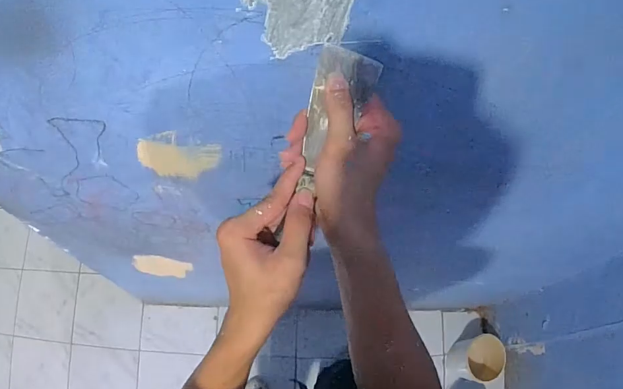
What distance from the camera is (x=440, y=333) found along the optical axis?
159.7 cm

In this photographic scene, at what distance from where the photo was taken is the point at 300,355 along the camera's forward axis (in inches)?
58.19

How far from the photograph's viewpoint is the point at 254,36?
1.011 feet

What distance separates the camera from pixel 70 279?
59.88 inches

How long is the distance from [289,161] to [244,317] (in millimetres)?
134

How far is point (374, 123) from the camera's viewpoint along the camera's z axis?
0.325 meters

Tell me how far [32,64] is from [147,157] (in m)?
0.198

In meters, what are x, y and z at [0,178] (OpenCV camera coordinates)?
(-0.458, -0.040, 0.478)

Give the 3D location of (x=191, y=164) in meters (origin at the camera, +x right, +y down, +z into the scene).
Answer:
(-0.151, -0.040, 0.501)

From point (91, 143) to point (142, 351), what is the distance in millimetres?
1253

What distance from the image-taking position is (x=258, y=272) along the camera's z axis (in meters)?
0.307

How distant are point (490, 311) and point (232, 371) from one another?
156.3 centimetres

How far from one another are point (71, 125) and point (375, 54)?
328mm

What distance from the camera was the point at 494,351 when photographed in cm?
138.1

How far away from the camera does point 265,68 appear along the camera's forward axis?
349 mm

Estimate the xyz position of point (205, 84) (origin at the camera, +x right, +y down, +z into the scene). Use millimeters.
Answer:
(-96, -105, 362)

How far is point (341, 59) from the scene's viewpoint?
12.82 inches
